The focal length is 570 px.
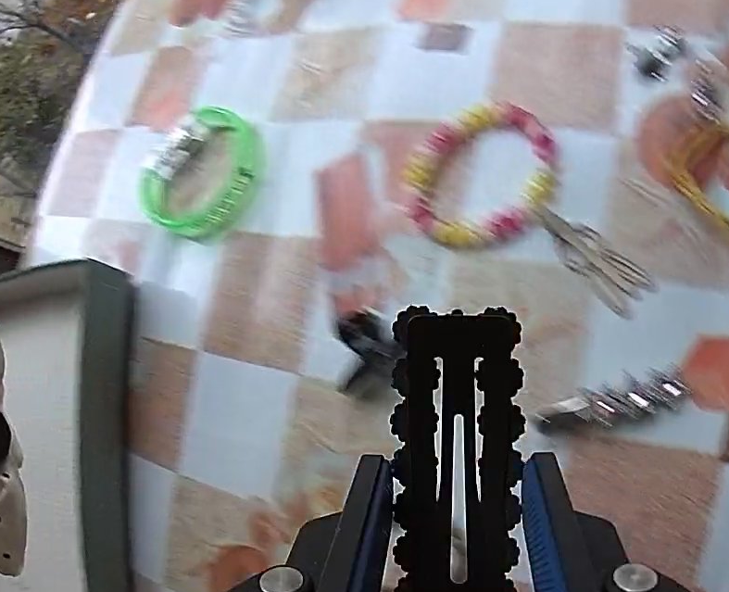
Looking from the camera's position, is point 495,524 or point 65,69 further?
point 65,69

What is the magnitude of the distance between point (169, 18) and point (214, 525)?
353 millimetres

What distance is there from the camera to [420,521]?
116 mm

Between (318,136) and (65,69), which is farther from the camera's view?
(65,69)

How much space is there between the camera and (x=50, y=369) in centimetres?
33.6

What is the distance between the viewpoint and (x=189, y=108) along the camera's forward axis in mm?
345

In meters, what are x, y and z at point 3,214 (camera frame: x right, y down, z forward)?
(-1.787, -0.417, 2.373)

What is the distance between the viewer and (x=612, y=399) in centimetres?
20.5

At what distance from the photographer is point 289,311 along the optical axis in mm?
278

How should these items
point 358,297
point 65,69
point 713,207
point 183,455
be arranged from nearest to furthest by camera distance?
1. point 713,207
2. point 358,297
3. point 183,455
4. point 65,69

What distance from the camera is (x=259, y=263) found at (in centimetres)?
29.2

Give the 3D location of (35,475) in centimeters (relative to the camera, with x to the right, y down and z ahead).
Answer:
(-22.6, 11.4, 32.5)

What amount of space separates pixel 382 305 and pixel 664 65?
0.179 m

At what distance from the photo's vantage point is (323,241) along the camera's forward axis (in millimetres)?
280

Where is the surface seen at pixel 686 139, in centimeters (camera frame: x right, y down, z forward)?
(14.1, -7.3, 21.9)

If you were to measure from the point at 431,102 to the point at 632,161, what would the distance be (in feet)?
0.342

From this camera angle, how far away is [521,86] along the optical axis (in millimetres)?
258

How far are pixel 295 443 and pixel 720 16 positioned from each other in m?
0.302

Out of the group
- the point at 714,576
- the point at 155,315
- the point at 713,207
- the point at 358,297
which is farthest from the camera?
the point at 155,315

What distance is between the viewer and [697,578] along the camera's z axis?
0.576 ft

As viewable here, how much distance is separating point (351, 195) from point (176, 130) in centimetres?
14.4

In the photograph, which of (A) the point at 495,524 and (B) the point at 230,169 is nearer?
(A) the point at 495,524

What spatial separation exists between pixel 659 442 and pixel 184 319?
0.244 m
